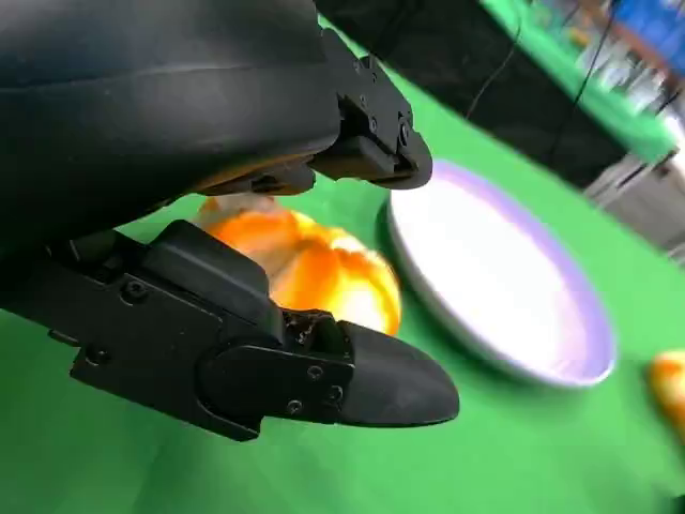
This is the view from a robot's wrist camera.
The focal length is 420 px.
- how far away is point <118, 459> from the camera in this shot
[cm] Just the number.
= 13.1
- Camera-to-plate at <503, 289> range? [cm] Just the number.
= 31.6
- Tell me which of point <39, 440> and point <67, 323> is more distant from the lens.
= point <39, 440>
